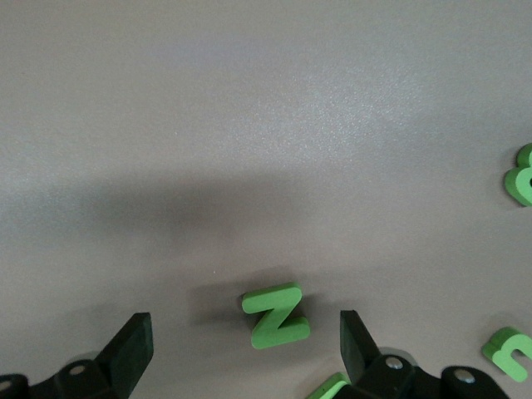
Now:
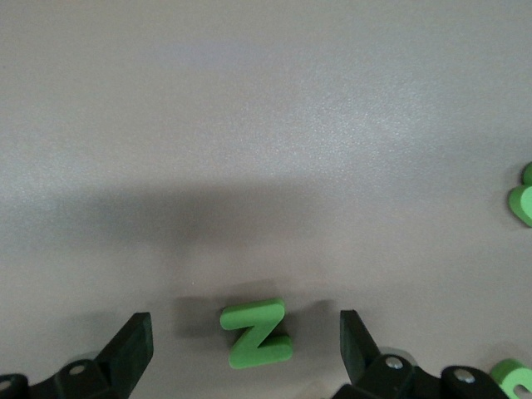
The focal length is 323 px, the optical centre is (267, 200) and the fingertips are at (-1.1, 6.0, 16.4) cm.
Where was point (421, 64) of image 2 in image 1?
[421, 57]
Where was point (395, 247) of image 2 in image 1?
[401, 230]
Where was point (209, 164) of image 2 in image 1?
[224, 159]
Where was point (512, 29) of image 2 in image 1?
[506, 21]
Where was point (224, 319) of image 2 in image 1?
[246, 304]
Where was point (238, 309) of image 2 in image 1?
[257, 294]
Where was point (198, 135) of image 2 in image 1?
[213, 131]
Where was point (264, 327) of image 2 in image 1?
[283, 310]
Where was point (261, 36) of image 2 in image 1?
[270, 35]
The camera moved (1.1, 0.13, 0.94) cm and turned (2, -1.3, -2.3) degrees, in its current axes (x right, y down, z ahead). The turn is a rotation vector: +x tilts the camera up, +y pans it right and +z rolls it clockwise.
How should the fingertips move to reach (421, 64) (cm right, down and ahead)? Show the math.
Match in image 1: (421, 57)
Lens distortion: small, but the shift is too small to rely on once the turn is undone
Depth ≈ 15.2 cm
Right of the camera = (x - centre x) * depth / focal length = (421 - 267) * 15.2 / 323 = 7.2 cm
Down from the camera = (y - centre y) * depth / focal length = (64 - 200) * 15.2 / 323 = -6.4 cm
From the fingertips = (right, down, depth) - fingertips = (7.2, -6.4, 15.2) - (-1.1, 6.0, 16.4) = (8.3, -12.4, -1.2) cm
Is that point where the fingertips would close? no
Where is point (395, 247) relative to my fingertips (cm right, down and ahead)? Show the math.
Match in image 1: (401, 230)
Lens distortion: small
Corrected for the turn = (401, 230) rotated by (-2, 1.3, 2.3) degrees = (409, 247)
Disparity in x = 409 - 395 = 14 px
Pixels from centre = 409 - 267 = 142 px
Depth = (focal length * move right - pixels from centre * move ahead) / disparity = (323 * 1.1 - 142 * 0.94) / 14 = (355.3 - 133.48) / 14 = 221.82 / 14 = 15.8 cm
Right of the camera = (x - centre x) * depth / focal length = (395 - 267) * 15.8 / 323 = 6.3 cm
Down from the camera = (y - centre y) * depth / focal length = (247 - 200) * 15.8 / 323 = 2.3 cm
From the fingertips = (right, down, depth) - fingertips = (6.3, 2.3, 15.8) - (-1.1, 6.0, 16.4) = (7.4, -3.7, -0.6) cm
Is that point where the fingertips would close? no
